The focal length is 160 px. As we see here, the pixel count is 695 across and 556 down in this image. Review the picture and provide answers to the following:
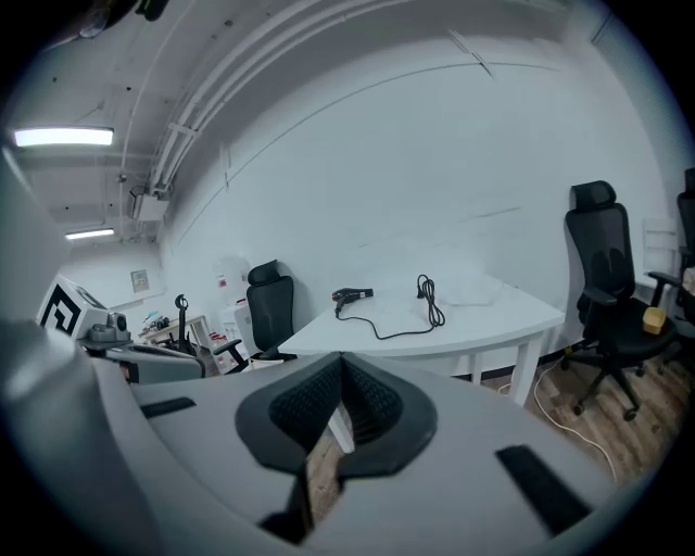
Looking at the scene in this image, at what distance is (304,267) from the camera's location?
119.5cm

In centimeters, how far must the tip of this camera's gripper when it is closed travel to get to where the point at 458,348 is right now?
38.1

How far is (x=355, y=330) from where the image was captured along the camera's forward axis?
56.9 cm

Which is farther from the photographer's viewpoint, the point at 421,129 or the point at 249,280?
the point at 249,280

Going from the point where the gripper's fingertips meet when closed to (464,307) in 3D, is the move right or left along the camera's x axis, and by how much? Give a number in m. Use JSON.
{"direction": "right", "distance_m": 0.407}

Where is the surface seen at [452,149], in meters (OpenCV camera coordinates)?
(0.607, -0.711, 0.700)

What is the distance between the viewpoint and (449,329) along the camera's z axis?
1.304ft

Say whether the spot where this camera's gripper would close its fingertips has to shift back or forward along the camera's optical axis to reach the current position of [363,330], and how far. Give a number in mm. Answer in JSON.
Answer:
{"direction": "forward", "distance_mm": 447}

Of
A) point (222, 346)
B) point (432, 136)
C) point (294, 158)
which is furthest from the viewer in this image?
point (294, 158)

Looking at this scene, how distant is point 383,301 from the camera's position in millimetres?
803

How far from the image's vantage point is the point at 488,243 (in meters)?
0.725

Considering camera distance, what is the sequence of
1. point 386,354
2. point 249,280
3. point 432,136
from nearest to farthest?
point 386,354, point 432,136, point 249,280

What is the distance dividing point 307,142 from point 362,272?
1044mm

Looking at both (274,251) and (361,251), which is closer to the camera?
(361,251)

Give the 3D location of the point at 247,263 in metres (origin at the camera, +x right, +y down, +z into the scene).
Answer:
(-0.957, -0.105, 1.452)

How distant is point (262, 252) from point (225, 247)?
0.656 m

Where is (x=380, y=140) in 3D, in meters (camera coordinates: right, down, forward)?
(0.217, -0.828, 0.840)

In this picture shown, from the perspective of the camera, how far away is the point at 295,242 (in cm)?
119.0

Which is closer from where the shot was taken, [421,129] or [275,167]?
[421,129]

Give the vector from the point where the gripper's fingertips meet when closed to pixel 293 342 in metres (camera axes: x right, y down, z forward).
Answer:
(-0.191, 0.209, 0.478)

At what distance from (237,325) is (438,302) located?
1.476m

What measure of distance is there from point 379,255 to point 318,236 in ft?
1.444

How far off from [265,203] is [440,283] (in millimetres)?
1424

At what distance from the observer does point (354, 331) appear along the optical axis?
1.840 ft

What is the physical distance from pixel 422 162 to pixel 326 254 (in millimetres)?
833

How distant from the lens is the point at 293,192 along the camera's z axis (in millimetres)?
1130

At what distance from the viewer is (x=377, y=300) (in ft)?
2.760
